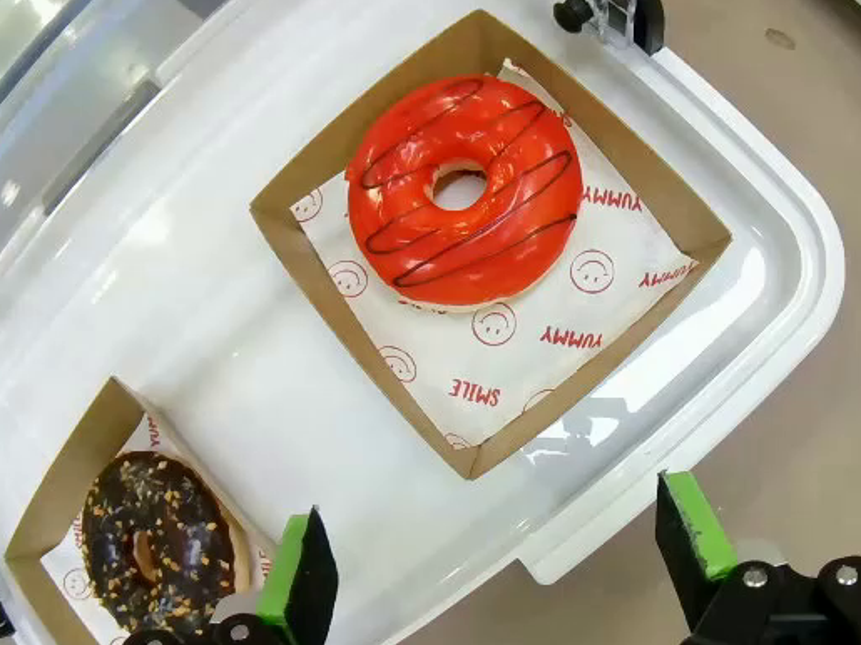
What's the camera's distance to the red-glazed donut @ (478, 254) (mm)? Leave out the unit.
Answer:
216
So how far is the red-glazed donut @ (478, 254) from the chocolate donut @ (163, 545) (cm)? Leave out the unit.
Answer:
17
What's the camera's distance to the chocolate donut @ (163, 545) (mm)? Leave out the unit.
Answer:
214
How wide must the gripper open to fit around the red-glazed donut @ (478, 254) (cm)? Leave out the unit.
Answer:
9
